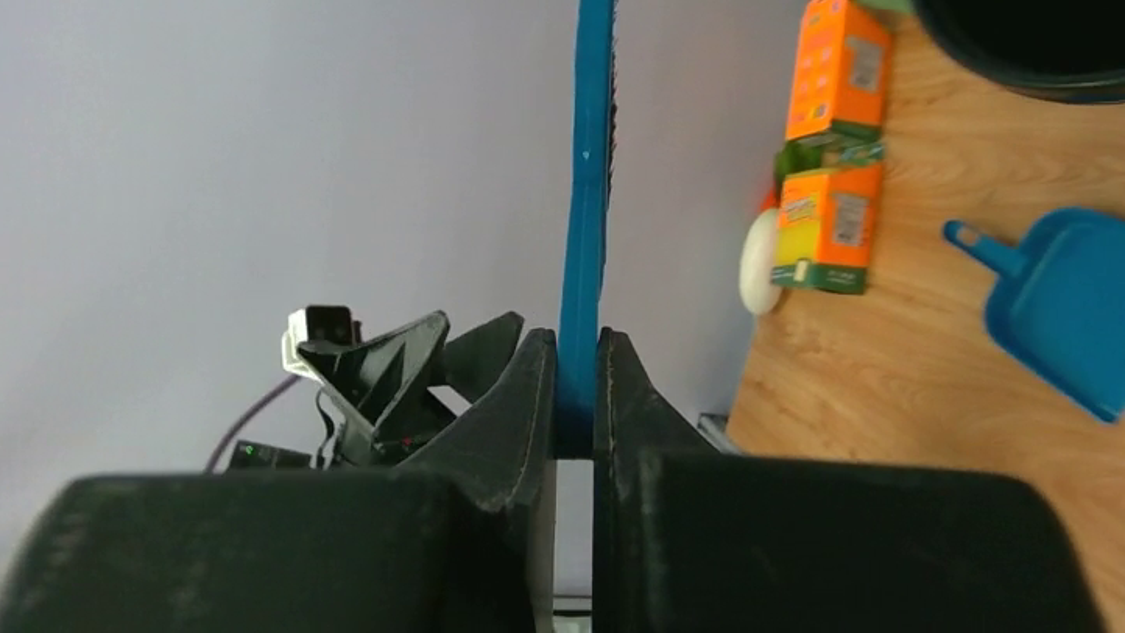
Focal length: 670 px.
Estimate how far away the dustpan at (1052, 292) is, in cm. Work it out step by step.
Actual size ~ 11.7 cm
Opposite edges: (1009, 351), (1110, 216)
Size in pixels = sqrt((1110 - 1009)**2 + (351 - 216)**2) = 169 px
Depth = focal length * actual size / size in pixels = 670 * 11.7 / 169 = 46.4 cm
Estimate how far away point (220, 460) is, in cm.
76.7
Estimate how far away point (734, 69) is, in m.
0.821
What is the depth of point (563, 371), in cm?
11.7
